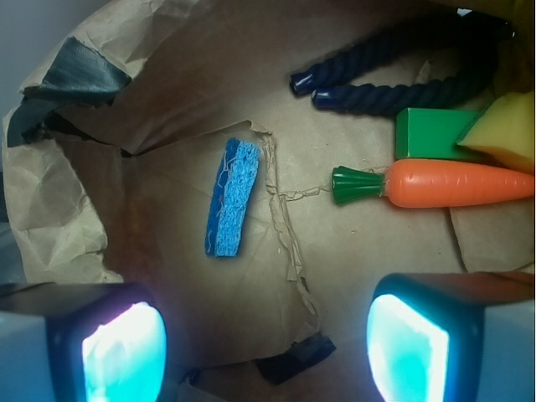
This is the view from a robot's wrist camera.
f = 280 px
**Question:** Quick check: width of the blue sponge?
**Answer:** 0.8 inches

**Question:** which is nearer, the green block or the yellow foam wedge
**Answer:** The yellow foam wedge

**Question:** Measure the straight-line distance from the green block at (x=431, y=135) to the crumpled brown paper at (x=168, y=110).
**Answer:** 6.3 inches

**Question:** Depth reading at the crumpled brown paper?
**Answer:** 6.9 inches

